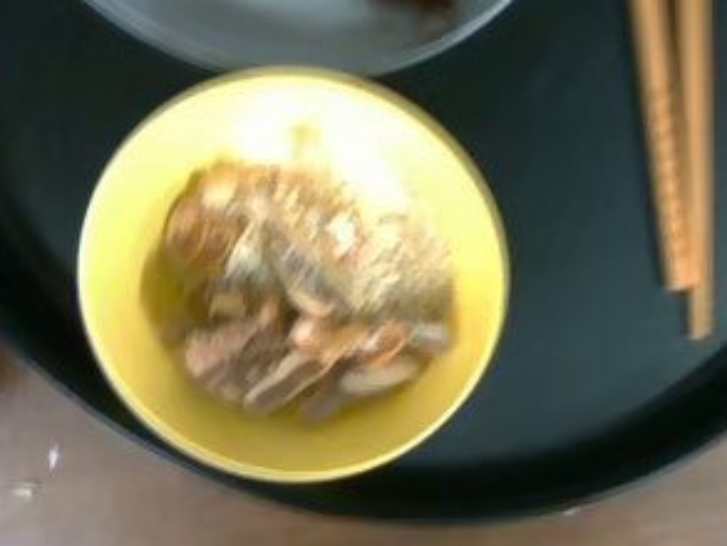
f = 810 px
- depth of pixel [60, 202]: 11 inches
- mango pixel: not in frame
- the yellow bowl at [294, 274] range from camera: 11 inches
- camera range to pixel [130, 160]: 10 inches
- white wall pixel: not in this picture
